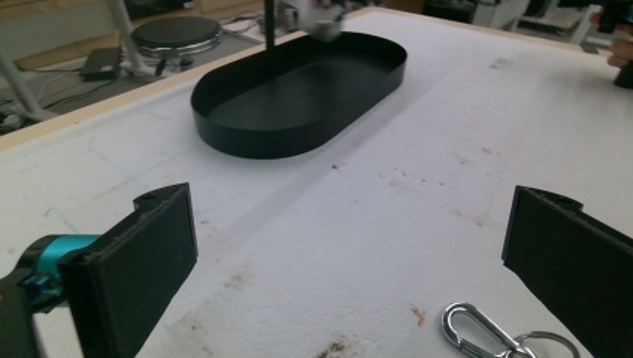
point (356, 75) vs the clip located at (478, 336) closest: clip located at (478, 336)
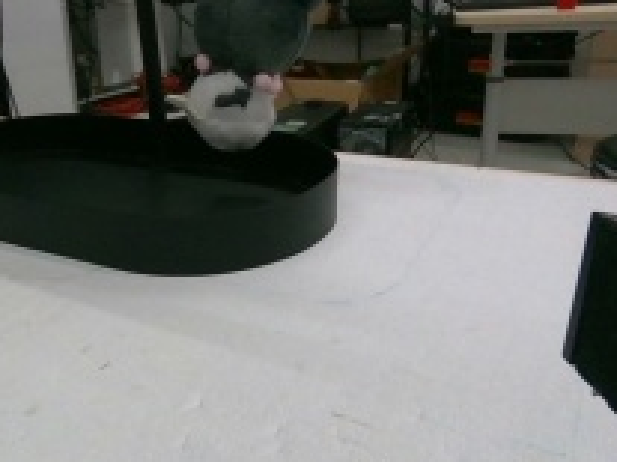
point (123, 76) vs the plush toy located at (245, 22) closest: plush toy located at (245, 22)
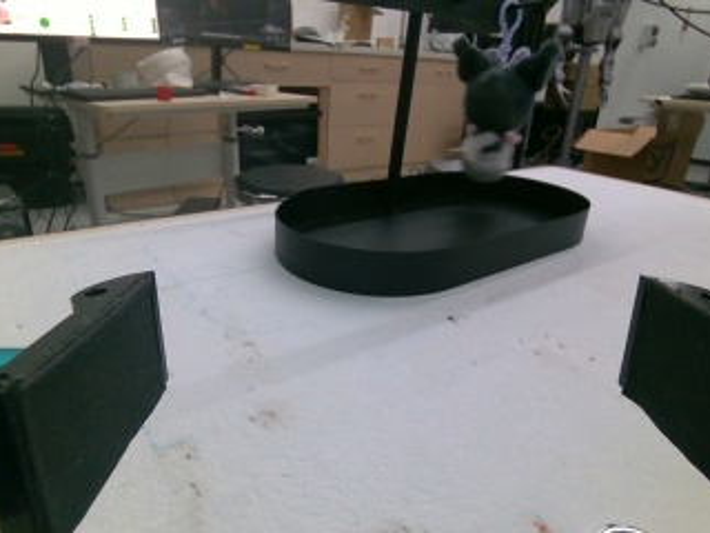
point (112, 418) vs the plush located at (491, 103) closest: point (112, 418)
